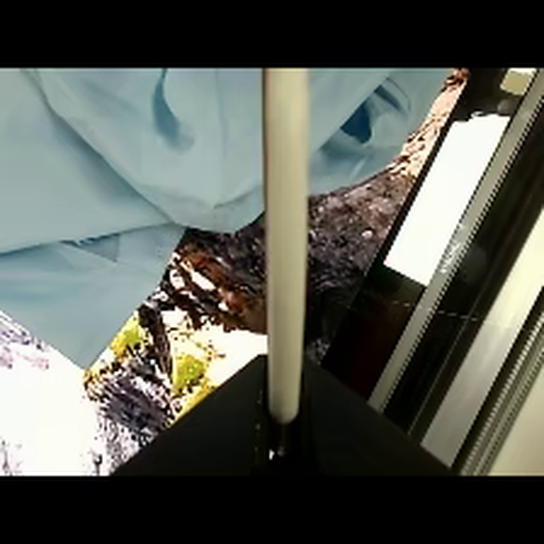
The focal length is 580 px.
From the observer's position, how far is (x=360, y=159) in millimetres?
315

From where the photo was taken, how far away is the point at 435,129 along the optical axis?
0.35 m

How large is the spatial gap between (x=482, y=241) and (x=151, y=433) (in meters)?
0.23

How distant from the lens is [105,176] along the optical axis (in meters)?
0.28

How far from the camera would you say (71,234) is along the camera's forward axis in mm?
288

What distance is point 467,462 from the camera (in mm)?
356

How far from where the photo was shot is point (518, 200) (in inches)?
14.04

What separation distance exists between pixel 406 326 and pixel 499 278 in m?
0.07

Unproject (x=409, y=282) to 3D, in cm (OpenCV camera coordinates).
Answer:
(9.3, 0.2, 35.4)

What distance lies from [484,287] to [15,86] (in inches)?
11.06

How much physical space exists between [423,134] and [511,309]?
120mm

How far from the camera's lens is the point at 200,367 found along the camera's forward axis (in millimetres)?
348

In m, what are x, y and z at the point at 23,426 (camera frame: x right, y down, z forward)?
(-0.135, 0.085, 0.337)

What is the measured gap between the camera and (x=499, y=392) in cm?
35.9

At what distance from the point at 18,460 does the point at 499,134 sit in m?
0.34

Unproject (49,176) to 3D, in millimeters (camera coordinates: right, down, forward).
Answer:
(-98, -49, 275)

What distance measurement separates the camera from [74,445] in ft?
1.11

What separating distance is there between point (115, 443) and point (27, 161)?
169 millimetres
